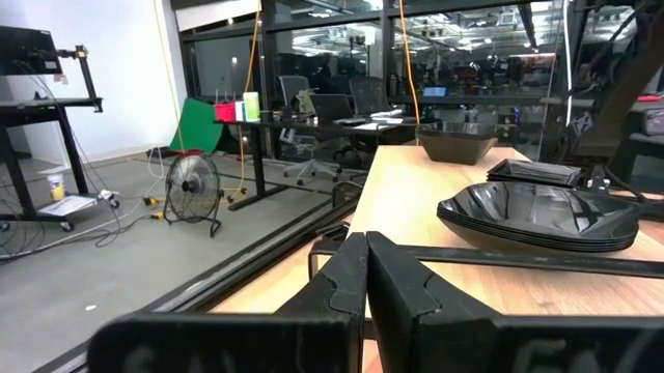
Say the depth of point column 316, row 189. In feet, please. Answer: Around 11.9ft.
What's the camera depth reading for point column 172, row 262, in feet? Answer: Around 7.3ft.
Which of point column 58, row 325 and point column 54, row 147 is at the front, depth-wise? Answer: Point column 58, row 325.
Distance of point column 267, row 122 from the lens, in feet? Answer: Around 8.8ft.
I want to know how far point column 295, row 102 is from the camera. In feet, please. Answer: Around 11.3ft.
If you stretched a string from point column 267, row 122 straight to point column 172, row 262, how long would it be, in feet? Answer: Around 4.1ft.
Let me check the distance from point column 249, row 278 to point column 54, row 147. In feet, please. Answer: Around 16.6ft.
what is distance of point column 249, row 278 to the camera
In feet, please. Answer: Around 1.4ft.
